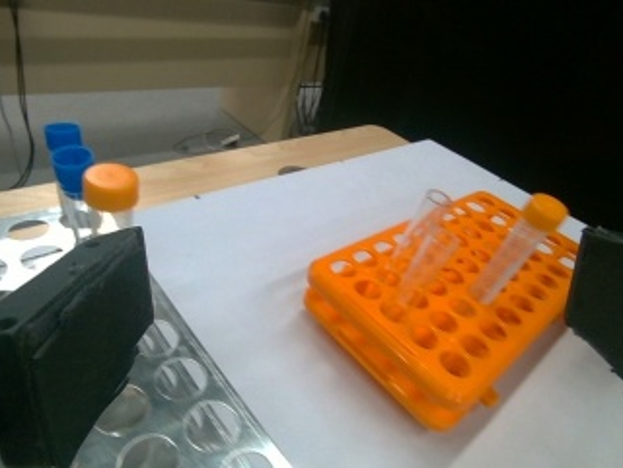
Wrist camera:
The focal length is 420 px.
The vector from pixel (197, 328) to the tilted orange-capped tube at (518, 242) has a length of 8.1 in.
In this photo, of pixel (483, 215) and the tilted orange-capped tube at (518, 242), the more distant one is pixel (483, 215).
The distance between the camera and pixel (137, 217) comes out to 14.0 in.
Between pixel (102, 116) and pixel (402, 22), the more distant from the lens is pixel (102, 116).
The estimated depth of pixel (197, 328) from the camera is 10.9 in.
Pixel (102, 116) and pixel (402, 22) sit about 57.2 in from each other.
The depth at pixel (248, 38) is 64.8 in.
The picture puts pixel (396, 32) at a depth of 54.3 in.
